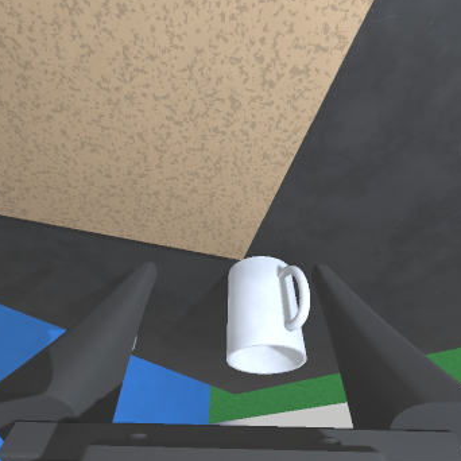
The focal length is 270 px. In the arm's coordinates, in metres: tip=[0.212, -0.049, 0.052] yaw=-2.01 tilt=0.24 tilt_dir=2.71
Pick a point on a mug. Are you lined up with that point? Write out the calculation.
Mug: pixel (266, 316)
Going straight down, the gripper lands at: (234, 137)
Error right in the picture ~ 0.034 m
Error up in the picture ~ -0.169 m
Picture right, in the arm's axes = (cos(yaw), sin(yaw)) = (cos(-2.01), sin(-2.01)) = (-0.425, -0.905)
Picture up, in the arm's axes = (-sin(yaw), cos(yaw)) = (0.905, -0.425)
Move = error right * picture right + error up * picture up = 0.034 * (-0.425, -0.905) + (-0.169) * (0.905, -0.425) = (-0.167, 0.041) m
Target = tip + move = (0.212, -0.049) + (-0.167, 0.041) = (0.045, -0.008) m
Length of the move = sqrt((-0.167)**2 + 0.041**2) = 0.172 m
Lined up (within 0.02 m)? 0.172 >= 0.02, so no
